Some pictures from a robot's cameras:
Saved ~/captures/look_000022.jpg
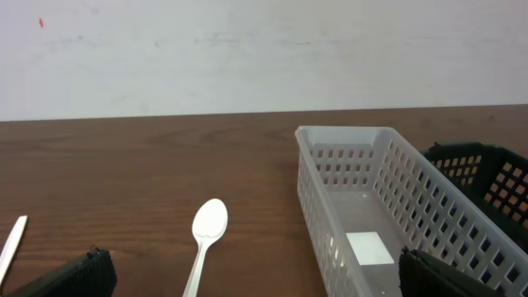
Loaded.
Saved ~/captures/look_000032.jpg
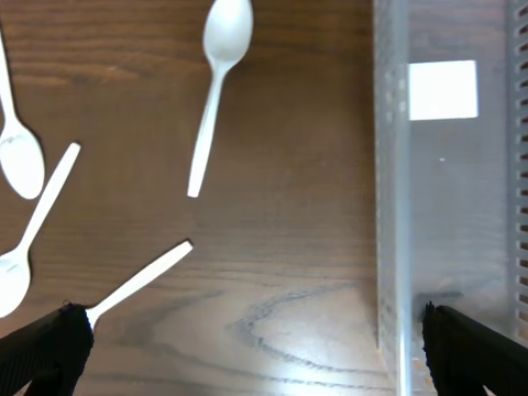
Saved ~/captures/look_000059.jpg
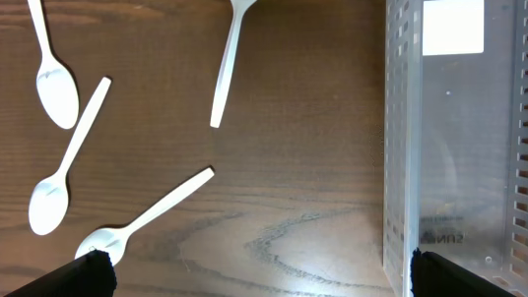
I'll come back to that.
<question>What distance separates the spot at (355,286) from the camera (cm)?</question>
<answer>29.0 cm</answer>
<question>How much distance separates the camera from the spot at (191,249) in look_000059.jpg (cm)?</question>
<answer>29.7 cm</answer>
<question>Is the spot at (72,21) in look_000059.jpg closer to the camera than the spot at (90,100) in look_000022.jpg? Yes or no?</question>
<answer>Yes</answer>
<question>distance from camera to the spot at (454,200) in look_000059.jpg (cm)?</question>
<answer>27.9 cm</answer>
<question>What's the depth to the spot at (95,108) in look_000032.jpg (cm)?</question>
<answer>29.7 cm</answer>
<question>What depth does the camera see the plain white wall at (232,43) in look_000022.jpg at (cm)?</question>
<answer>56.0 cm</answer>
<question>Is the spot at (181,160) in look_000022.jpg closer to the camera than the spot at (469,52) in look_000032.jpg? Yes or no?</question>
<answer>No</answer>
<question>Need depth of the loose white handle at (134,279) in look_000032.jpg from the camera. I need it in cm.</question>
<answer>29.8 cm</answer>
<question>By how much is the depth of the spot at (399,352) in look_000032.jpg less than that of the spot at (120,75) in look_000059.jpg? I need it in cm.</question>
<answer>8.2 cm</answer>
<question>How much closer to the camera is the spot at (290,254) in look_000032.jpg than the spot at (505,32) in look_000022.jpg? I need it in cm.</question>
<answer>37.5 cm</answer>
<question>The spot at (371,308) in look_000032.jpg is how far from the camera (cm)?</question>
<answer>29.4 cm</answer>
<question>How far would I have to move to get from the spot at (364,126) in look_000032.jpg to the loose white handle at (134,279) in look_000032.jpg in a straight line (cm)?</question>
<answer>22.9 cm</answer>
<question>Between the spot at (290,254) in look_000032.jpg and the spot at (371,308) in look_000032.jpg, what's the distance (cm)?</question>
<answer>8.0 cm</answer>
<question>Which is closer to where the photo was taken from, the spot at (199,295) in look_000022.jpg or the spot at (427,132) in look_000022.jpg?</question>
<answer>The spot at (199,295) in look_000022.jpg</answer>
